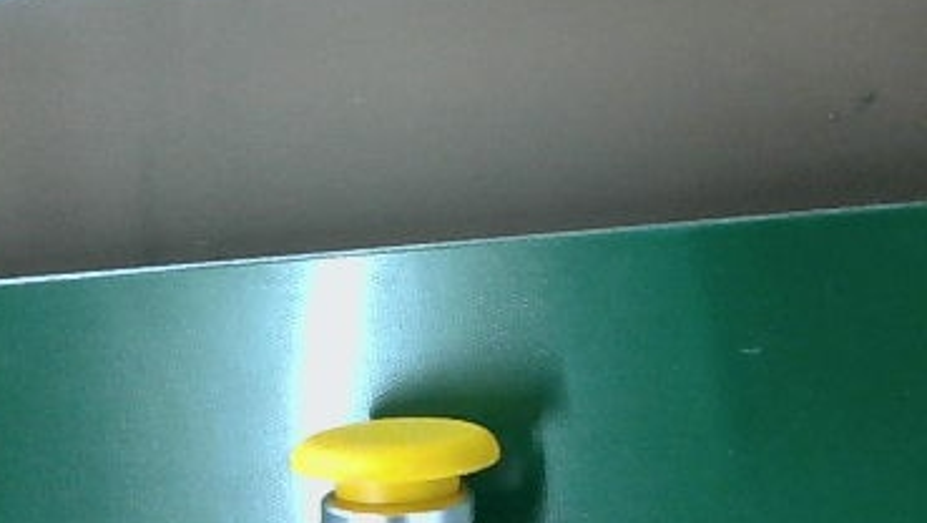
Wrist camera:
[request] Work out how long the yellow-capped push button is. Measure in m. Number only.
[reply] 0.039
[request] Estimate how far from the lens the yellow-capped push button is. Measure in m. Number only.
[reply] 0.223
